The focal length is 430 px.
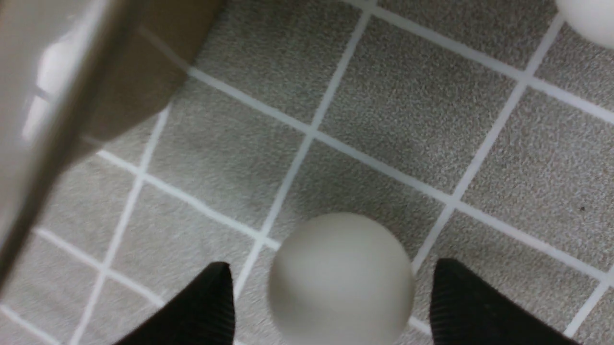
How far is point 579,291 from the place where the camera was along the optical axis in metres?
0.130

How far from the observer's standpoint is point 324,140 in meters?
0.138

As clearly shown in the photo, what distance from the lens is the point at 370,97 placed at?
5.22 inches

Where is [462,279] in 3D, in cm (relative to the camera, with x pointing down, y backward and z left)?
(2.3, -10.0, -3.4)

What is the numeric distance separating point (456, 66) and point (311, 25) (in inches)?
1.76

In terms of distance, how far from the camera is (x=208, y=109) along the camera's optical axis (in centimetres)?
14.3

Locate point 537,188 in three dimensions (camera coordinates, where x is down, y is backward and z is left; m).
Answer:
(0.002, -0.127, -0.065)

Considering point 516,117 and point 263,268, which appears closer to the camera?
point 516,117

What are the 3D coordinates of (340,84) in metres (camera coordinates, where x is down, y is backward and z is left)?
(-0.030, -0.133, -0.008)

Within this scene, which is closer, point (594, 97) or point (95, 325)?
point (594, 97)

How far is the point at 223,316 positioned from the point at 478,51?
0.100 metres

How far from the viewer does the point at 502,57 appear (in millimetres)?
123

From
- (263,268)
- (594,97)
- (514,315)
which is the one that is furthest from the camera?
(263,268)

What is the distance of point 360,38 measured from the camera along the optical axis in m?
0.130

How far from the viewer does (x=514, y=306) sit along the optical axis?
89mm

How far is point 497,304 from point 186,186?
0.344ft

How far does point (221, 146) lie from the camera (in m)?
0.145

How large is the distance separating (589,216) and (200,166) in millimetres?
121

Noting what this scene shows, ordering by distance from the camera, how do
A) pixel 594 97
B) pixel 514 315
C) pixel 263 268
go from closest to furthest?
1. pixel 514 315
2. pixel 594 97
3. pixel 263 268

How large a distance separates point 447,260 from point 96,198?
4.88 inches

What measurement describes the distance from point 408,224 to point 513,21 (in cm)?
6.5

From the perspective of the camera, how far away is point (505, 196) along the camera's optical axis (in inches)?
5.10
